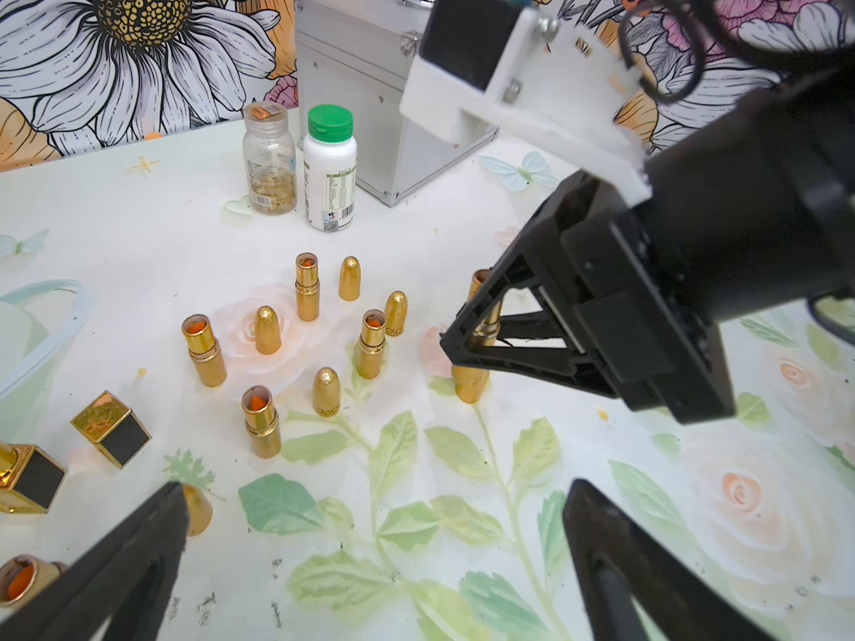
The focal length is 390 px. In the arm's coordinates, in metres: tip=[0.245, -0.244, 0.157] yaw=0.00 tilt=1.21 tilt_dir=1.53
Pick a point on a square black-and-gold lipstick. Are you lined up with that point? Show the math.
Square black-and-gold lipstick: at (9, 479)
Where the gripper would land if lowered vertically: (352, 591)
Gap right in the picture ~ -0.179 m
Gap up in the picture ~ 0.038 m
Picture right, in the arm's axes = (cos(yaw), sin(yaw)) = (cos(0.00), sin(0.00)) = (1.000, 0.000)
Picture up, in the arm's axes = (-sin(yaw), cos(yaw)) = (0.000, 1.000)
Move = gap right * picture right + gap up * picture up = -0.179 * (1.000, 0.000) + 0.038 * (0.000, 1.000) = (-0.179, 0.038) m
Goal = tip + move = (0.245, -0.244) + (-0.179, 0.038) = (0.066, -0.206) m
Distance to move = sqrt((-0.179)**2 + 0.038**2) = 0.183 m
Lined up (within 0.02 m)? 0.183 >= 0.02, so no
